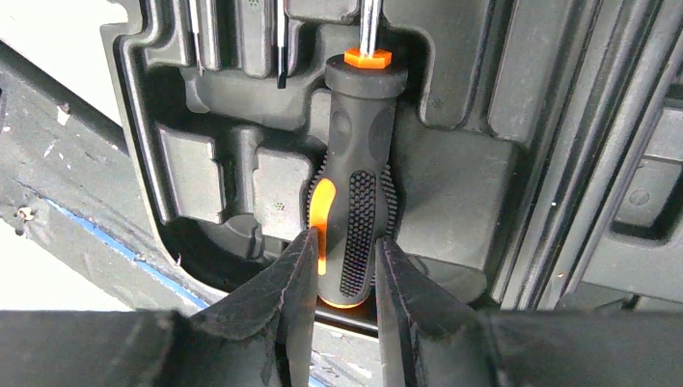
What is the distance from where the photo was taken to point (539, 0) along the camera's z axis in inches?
4.09

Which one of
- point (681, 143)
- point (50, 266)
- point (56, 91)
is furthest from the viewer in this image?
point (50, 266)

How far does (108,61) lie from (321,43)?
7.1 cm

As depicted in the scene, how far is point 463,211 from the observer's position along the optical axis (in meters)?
0.146

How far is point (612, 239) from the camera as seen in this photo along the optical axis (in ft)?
0.410

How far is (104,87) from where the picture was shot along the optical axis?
0.621 ft

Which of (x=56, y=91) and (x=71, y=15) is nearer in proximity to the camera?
(x=71, y=15)

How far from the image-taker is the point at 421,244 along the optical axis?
160mm

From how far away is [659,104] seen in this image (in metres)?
0.100

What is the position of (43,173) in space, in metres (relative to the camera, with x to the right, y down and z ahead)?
(-0.157, -0.011, 0.224)

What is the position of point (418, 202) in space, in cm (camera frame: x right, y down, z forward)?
(2.8, 0.3, 14.9)

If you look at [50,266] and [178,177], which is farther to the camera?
[50,266]

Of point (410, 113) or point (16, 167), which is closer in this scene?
point (410, 113)

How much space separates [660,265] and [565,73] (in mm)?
67

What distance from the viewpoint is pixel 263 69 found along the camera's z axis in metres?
0.135

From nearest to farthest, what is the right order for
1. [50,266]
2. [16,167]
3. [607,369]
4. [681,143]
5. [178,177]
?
[607,369], [681,143], [178,177], [16,167], [50,266]

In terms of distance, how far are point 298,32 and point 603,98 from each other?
8.9 cm

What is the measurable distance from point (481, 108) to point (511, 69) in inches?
0.60

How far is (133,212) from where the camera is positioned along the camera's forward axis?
0.717 feet

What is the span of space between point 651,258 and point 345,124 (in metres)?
0.102

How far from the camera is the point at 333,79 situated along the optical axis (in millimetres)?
124

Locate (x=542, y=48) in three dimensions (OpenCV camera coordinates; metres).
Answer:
(0.053, -0.038, 0.108)

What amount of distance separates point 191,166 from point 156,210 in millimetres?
27
